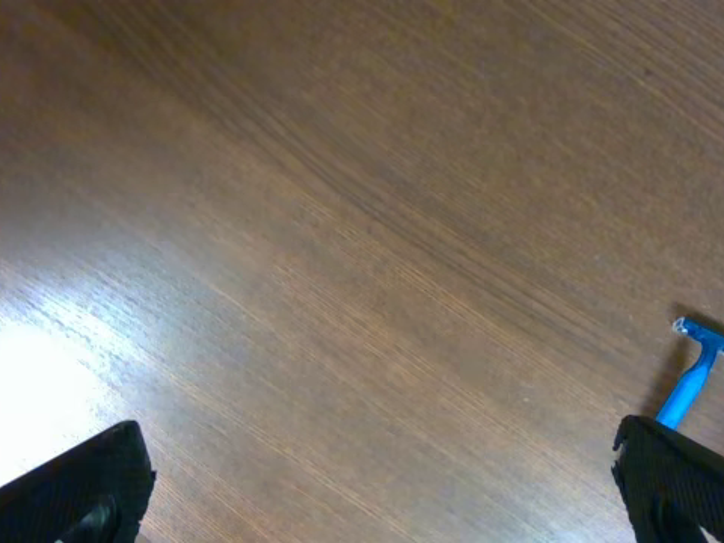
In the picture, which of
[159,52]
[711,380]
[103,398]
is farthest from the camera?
[103,398]

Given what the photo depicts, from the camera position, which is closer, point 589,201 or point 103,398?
point 589,201

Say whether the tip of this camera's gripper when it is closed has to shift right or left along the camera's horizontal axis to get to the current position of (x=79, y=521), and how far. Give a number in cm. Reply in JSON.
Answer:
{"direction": "left", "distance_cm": 4.8}

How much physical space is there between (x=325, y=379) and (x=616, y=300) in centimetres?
20.6

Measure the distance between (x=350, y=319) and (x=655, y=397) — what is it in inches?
8.32

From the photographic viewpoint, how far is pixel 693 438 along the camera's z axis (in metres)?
0.310

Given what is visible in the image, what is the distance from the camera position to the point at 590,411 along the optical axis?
1.052 feet

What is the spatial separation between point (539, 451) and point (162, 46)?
0.392 meters

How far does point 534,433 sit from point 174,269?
0.925 feet

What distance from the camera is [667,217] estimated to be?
1.006 feet

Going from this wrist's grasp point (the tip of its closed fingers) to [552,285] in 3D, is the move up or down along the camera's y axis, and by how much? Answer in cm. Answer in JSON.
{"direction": "up", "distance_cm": 2.4}

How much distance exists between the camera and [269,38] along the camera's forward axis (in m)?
0.346

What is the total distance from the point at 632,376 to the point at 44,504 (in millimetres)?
334

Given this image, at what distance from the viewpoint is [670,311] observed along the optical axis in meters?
0.309

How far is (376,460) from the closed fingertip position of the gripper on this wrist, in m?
0.273

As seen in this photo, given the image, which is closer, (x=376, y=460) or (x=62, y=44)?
(x=376, y=460)

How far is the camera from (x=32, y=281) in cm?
38.8

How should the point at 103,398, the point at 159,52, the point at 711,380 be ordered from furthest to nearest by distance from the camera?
1. the point at 103,398
2. the point at 159,52
3. the point at 711,380

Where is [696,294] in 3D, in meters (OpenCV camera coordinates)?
(0.218, 0.015, 0.306)

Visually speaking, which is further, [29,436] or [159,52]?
[29,436]

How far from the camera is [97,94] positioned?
370 millimetres

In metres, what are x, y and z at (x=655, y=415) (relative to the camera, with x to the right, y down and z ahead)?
(0.196, 0.096, 0.314)

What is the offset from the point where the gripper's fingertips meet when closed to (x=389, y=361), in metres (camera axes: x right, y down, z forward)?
(0.015, 0.029, 0.247)

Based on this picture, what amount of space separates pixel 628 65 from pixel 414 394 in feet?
0.855

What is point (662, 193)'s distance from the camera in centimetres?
30.6

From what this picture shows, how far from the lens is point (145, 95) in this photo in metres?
0.363

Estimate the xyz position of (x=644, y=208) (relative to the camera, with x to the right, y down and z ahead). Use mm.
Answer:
(185, -41, 309)
